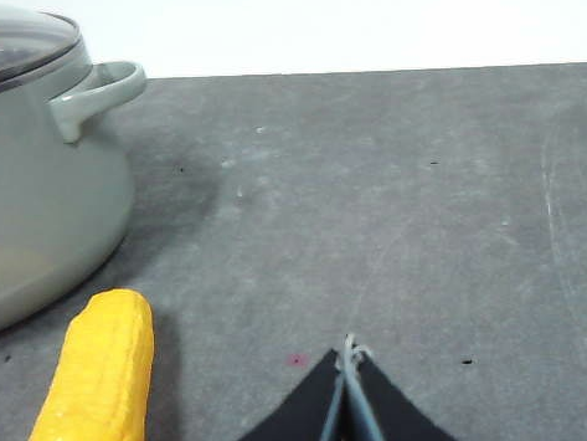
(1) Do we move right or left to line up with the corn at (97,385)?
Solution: left
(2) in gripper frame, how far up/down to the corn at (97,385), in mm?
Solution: 65 mm down
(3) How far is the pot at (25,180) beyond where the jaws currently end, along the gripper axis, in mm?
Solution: ~175 mm
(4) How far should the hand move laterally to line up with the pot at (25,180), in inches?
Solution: 6.5 in to the left
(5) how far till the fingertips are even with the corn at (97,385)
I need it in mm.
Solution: ~96 mm
